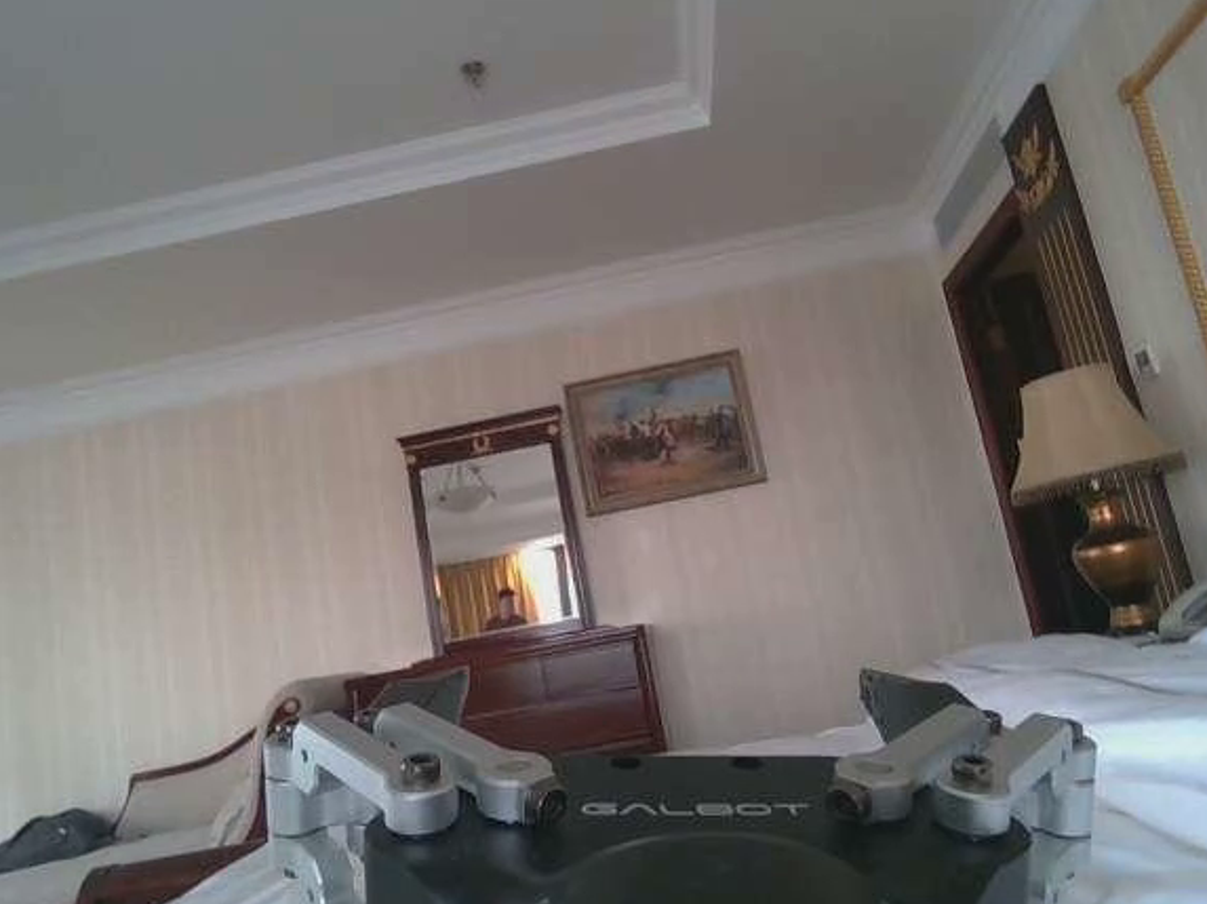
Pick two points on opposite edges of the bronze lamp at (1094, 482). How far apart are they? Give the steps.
Actual size ≈ 57.4 cm
Edges: (1084, 581), (1107, 365)
Apparent size = √((1107 − 1084)² + (581 − 365)²) = 217 px
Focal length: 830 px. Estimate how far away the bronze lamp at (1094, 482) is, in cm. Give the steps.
Distance from the camera = focal length × actual size ÷ apparent size = 830 × 57.4 ÷ 217 = 219.5 cm
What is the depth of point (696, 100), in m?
2.685
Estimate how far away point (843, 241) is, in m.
3.615
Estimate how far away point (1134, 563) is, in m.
2.058
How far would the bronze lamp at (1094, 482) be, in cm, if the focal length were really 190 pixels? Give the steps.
Distance from the camera = focal length × actual size ÷ apparent size = 190 × 57.4 ÷ 217 = 50.3 cm
